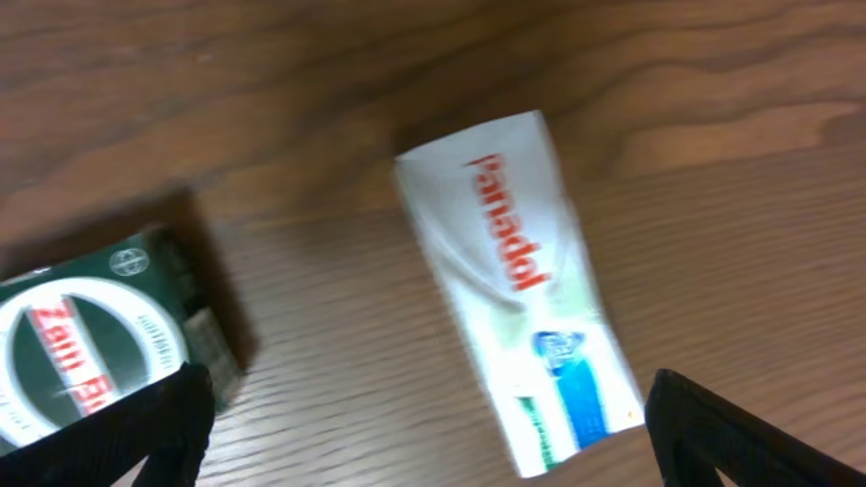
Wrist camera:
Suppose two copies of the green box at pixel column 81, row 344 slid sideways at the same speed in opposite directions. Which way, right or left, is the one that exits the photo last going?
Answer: right
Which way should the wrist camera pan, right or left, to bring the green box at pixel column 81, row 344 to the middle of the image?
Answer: left
